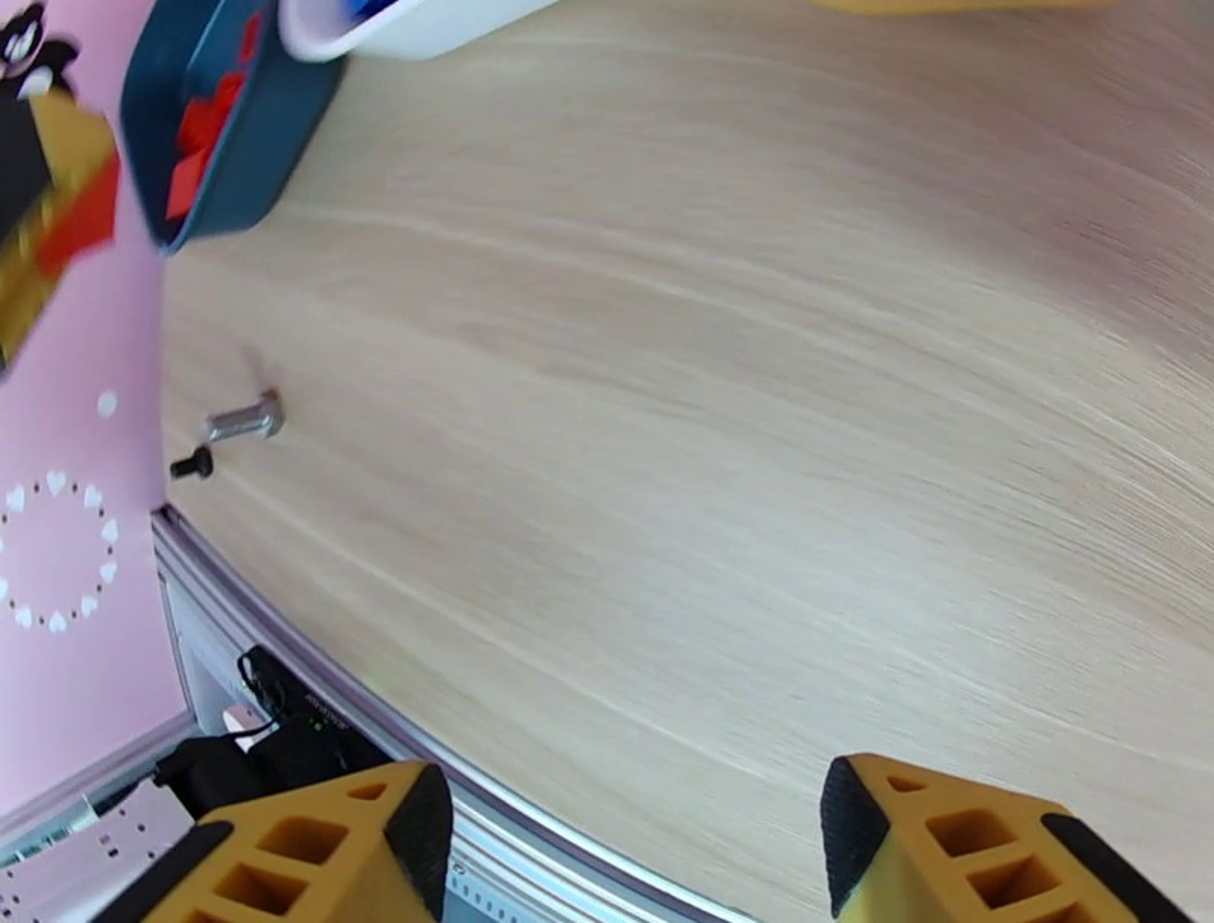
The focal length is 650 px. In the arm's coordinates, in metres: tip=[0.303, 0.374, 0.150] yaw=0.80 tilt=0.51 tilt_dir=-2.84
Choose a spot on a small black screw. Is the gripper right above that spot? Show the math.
Small black screw: at (199, 463)
Going straight down, the gripper lands at: (818, 530)
Offset right in the image ≈ -0.419 m
Offset up in the image ≈ -0.008 m (measured parallel to the ground, though from here the point appears above the landing spot)
Image right, in the arm's axes = (cos(yaw), sin(yaw)) = (cos(0.80), sin(0.80)) = (0.697, 0.717)
Image up, in the arm's axes = (-sin(yaw), cos(yaw)) = (-0.717, 0.697)
Move = offset right × image right + offset up × image up = -0.419 × (0.697, 0.717) + (-0.008) × (-0.717, 0.697) = (-0.286, -0.306) m
Target = tip + move = (0.303, 0.374) + (-0.286, -0.306) = (0.017, 0.068) m
Distance to move = √((-0.286)² + (-0.306)²) = 0.419 m
Lined up (within 0.02 m)? 0.419 ≥ 0.02, so no
